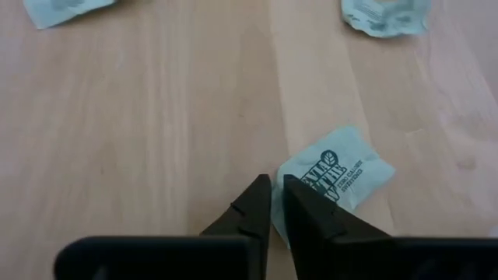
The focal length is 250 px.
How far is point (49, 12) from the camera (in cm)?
12.8
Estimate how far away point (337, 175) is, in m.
0.115
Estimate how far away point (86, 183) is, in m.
0.103
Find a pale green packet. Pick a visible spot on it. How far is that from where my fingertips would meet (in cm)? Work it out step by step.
Where the fingertips would meet: pixel (274, 184), depth ~ 10.9 cm
Pale green packet: pixel (387, 19), depth ~ 16.6 cm
Ahead = object depth - fingertip depth = 16.6 - 10.9 = 5.7 cm
Right of the fingertips ~ 8.1 cm
Down from the fingertips ~ -10.0 cm
Total distance = sqrt(ahead**2 + right**2 + down**2) = sqrt(5.7**2 + 8.1**2 + (-10.0)**2) = 14.1 cm
